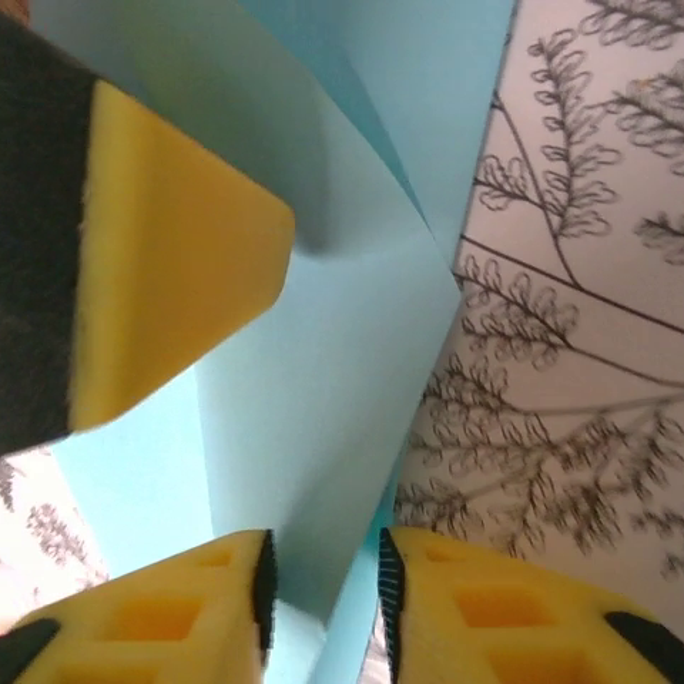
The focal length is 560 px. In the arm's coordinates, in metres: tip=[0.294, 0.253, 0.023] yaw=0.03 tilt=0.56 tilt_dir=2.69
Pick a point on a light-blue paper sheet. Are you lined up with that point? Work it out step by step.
Light-blue paper sheet: at (348, 106)
Going straight down, the gripper lands at: (352, 529)
Offset right in the picture ≈ 0.000 m
Offset up in the picture ≈ 0.072 m
Picture right, in the arm's axes = (cos(yaw), sin(yaw)) = (cos(0.03), sin(0.03)) = (1.000, 0.030)
Picture up, in the arm's axes = (-sin(yaw), cos(yaw)) = (-0.030, 1.000)
Move = offset right * picture right + offset up * picture up = 0.000 * (1.000, 0.030) + 0.072 * (-0.030, 1.000) = (-0.002, 0.072) m
Goal = tip + move = (0.294, 0.253) + (-0.002, 0.072) = (0.292, 0.325) m
Distance to move = sqrt((-0.002)^2 + 0.072^2) = 0.072 m
Lined up (within 0.02 m)? 0.072 >= 0.02, so no
